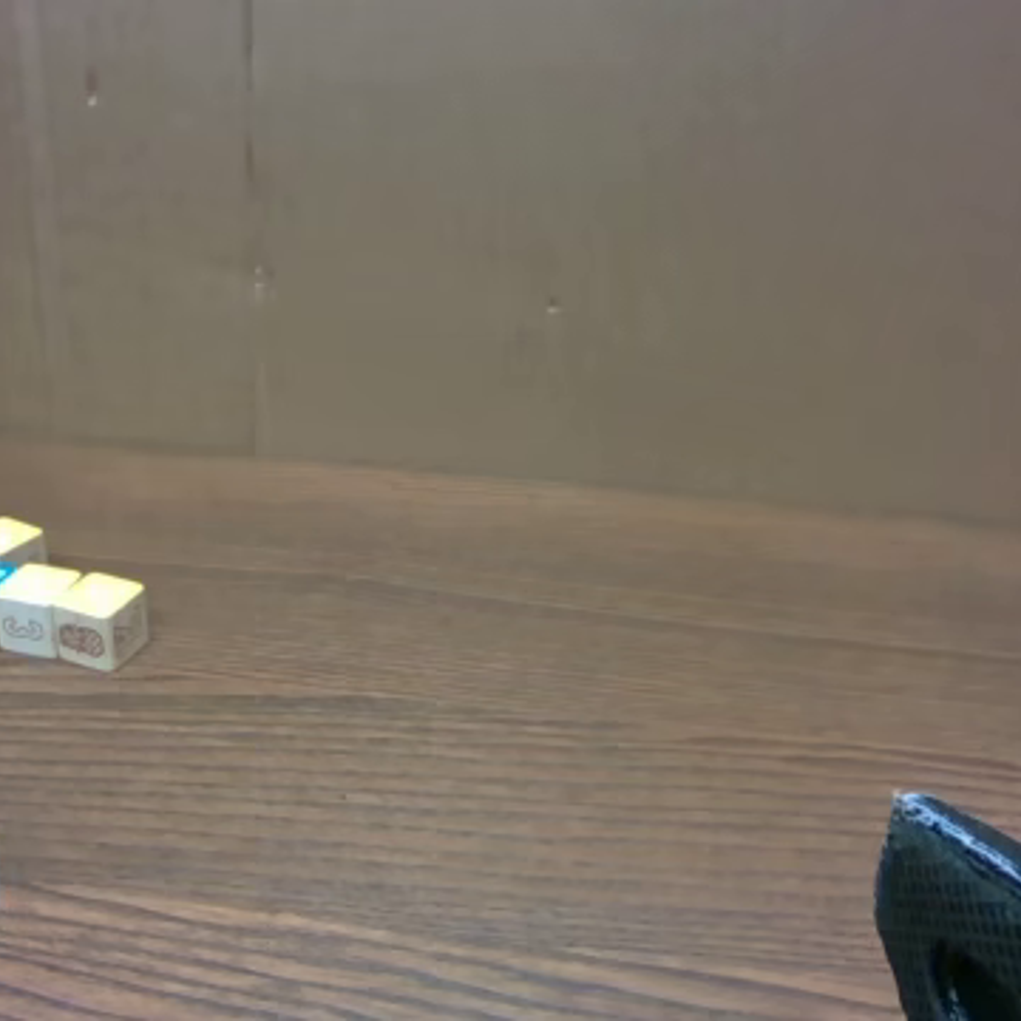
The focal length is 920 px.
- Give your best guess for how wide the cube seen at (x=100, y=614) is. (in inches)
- 1.5 inches
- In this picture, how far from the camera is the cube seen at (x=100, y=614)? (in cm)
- 40.4 centimetres
